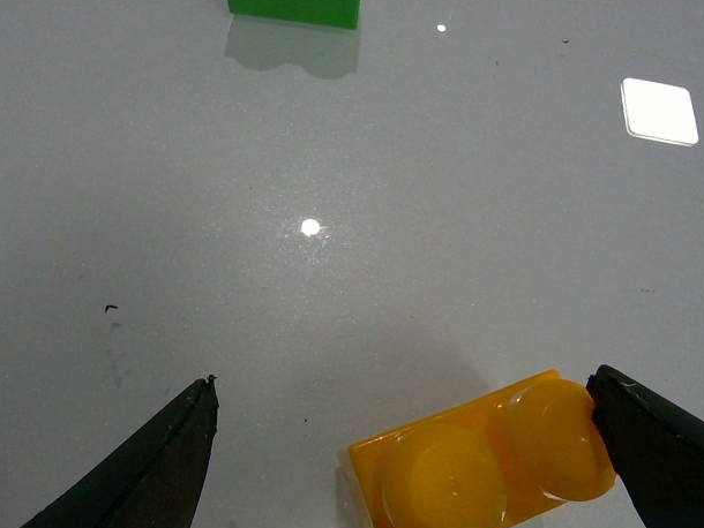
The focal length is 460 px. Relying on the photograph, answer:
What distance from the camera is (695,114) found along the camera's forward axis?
235mm

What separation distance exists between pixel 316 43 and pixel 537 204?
130 millimetres

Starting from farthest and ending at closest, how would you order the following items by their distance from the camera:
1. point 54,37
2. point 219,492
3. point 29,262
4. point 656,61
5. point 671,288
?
point 656,61 → point 54,37 → point 671,288 → point 29,262 → point 219,492

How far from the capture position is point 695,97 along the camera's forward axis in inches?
9.45

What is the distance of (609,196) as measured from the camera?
0.675 ft

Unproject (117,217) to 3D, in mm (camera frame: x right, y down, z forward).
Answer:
(-90, -18, 176)

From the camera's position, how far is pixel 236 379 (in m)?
0.154

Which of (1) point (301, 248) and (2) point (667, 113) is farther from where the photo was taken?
(2) point (667, 113)

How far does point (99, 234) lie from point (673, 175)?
0.823 feet

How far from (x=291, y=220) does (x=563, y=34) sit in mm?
188

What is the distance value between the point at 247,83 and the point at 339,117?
45mm

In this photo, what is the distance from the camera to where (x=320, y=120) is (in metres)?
0.206

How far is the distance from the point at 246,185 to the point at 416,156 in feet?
0.243

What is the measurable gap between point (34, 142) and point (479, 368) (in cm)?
19.7

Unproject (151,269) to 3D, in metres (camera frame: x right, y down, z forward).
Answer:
(-0.074, 0.002, 0.169)

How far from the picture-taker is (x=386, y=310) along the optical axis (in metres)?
0.171

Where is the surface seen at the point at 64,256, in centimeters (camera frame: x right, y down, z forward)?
(-10.6, -0.3, 16.8)

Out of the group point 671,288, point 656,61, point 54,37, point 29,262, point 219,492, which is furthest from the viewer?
point 656,61

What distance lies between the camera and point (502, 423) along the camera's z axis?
0.340ft

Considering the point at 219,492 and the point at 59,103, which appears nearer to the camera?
the point at 219,492

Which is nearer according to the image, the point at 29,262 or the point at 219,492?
the point at 219,492

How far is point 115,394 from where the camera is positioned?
0.149 meters

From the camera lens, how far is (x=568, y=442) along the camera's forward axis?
9.6cm
